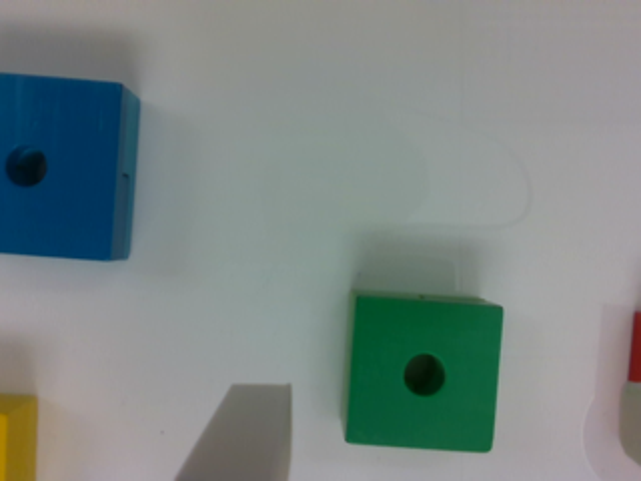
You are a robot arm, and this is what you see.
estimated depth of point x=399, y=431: 23.8 centimetres.
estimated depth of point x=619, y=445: 26.9 centimetres.
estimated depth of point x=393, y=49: 26.3 centimetres.
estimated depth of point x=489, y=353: 23.7 centimetres.
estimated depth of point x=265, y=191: 26.2 centimetres.
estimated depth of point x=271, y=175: 26.2 centimetres.
